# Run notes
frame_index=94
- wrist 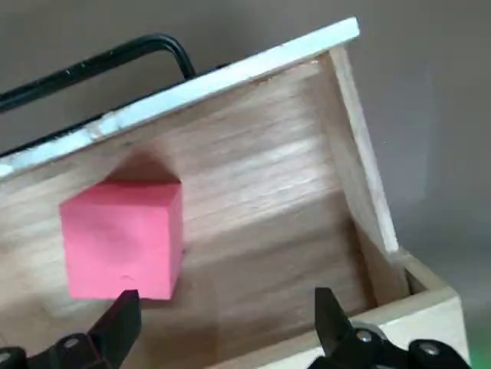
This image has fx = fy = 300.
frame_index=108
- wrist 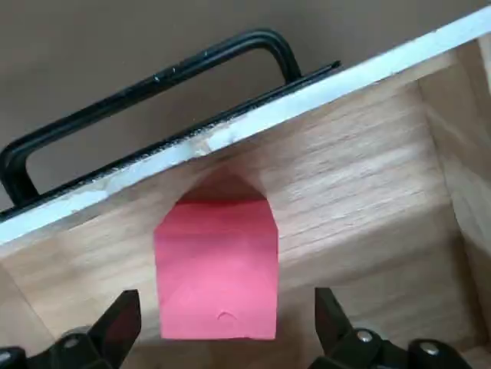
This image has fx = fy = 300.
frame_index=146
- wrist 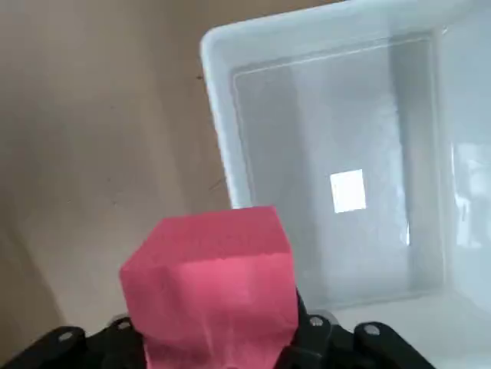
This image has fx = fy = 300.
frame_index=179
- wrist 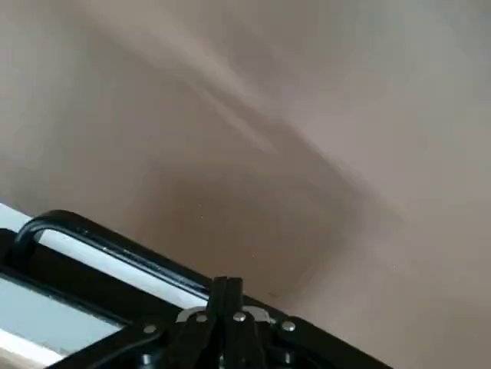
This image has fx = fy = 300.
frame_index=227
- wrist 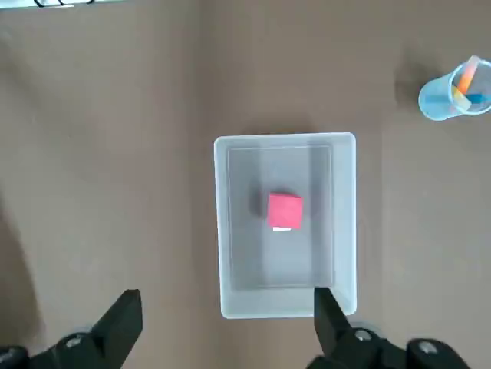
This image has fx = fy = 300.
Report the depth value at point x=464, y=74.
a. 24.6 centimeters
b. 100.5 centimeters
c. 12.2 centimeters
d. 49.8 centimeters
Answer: d.
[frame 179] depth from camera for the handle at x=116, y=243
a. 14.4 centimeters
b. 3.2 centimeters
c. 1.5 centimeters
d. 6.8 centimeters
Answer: a.
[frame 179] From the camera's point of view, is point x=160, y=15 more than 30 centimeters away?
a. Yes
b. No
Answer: b.
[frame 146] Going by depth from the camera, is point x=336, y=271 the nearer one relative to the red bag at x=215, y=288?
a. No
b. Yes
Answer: a.
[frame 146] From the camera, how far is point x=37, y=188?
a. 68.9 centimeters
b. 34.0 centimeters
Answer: b.
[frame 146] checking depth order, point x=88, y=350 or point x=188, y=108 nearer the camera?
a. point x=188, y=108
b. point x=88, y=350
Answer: b.
